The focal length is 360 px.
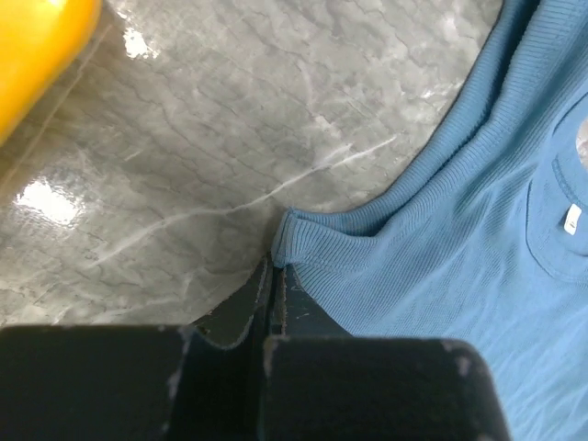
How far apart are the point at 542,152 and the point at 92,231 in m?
0.202

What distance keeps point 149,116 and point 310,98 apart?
0.059 metres

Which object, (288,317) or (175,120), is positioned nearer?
(288,317)

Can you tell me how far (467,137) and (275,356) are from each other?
169 millimetres

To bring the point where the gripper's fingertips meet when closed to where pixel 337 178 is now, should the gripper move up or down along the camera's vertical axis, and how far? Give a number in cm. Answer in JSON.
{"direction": "up", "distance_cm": 3.6}

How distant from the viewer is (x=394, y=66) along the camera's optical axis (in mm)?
146

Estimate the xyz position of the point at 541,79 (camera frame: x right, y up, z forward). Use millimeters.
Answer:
(117, 67, 166)

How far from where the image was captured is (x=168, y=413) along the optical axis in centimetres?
3.3

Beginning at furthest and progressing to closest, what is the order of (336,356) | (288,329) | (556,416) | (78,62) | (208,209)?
(556,416), (208,209), (78,62), (288,329), (336,356)

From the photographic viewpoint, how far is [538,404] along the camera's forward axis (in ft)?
0.891

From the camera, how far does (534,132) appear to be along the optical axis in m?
0.170

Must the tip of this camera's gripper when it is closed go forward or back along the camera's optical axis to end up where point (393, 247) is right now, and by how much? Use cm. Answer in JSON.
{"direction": "forward", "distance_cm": 2.5}

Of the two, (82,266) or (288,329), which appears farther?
(82,266)

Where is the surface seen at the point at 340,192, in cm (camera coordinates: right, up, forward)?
(2.1, 1.3, 15.5)

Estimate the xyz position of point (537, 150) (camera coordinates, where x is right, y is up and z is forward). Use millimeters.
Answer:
(118, 35, 171)

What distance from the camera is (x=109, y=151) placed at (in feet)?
0.387

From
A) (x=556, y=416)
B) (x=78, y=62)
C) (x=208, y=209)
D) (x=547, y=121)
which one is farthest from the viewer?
(x=556, y=416)

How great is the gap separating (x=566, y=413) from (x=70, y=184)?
37.9cm

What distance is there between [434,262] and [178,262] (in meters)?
0.124

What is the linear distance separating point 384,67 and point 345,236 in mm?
72

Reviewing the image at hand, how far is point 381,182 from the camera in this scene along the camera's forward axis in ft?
0.530

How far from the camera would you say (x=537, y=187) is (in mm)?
191

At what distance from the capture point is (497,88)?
16.7 centimetres

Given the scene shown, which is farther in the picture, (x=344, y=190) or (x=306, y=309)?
(x=344, y=190)

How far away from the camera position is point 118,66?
0.111 m

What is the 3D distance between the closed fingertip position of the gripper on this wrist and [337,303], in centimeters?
4.2

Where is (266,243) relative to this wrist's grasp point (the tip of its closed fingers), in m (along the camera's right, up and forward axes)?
(-0.005, 0.009, 0.001)
